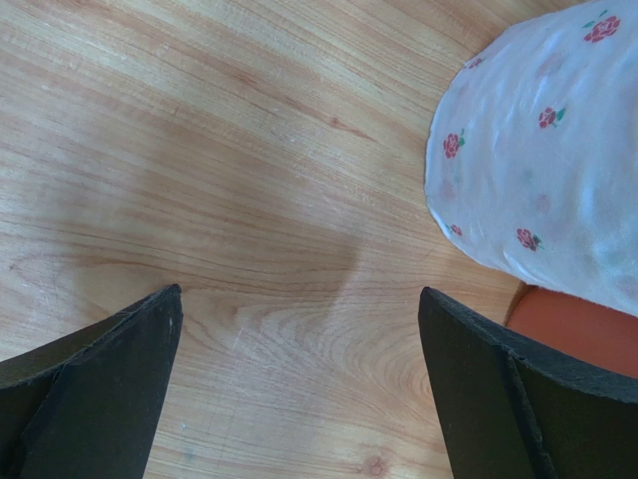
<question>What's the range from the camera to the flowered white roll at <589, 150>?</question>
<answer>11.5 centimeters</answer>
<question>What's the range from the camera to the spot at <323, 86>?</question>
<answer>16.0 centimeters</answer>
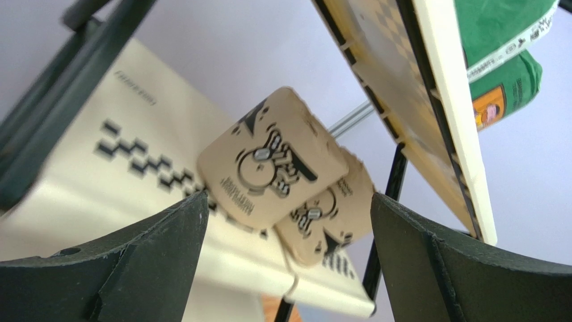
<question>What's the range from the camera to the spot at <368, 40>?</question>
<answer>28.7 centimeters</answer>
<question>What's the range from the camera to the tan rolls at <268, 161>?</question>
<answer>25.3 centimeters</answer>
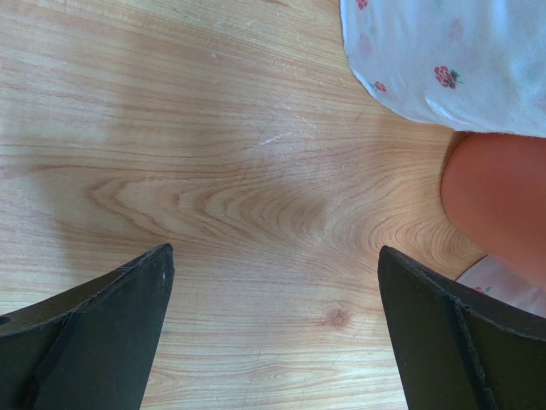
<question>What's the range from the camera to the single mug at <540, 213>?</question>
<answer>13.7 centimeters</answer>
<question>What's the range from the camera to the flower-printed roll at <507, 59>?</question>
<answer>9.3 centimeters</answer>
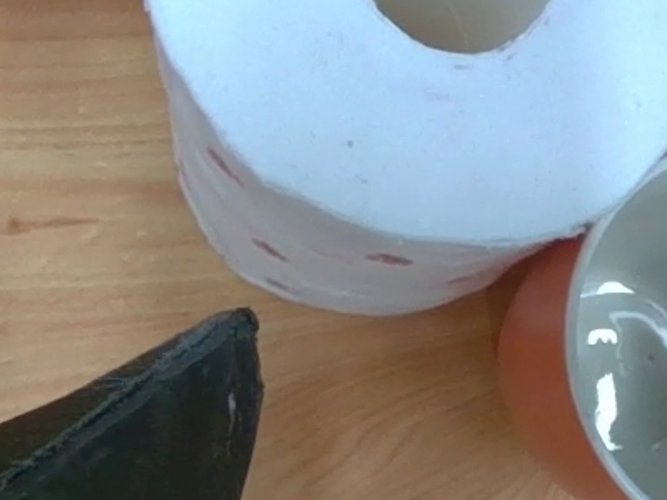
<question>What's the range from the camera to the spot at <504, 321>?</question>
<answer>28.0 centimeters</answer>
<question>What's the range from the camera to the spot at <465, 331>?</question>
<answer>29.7 centimeters</answer>
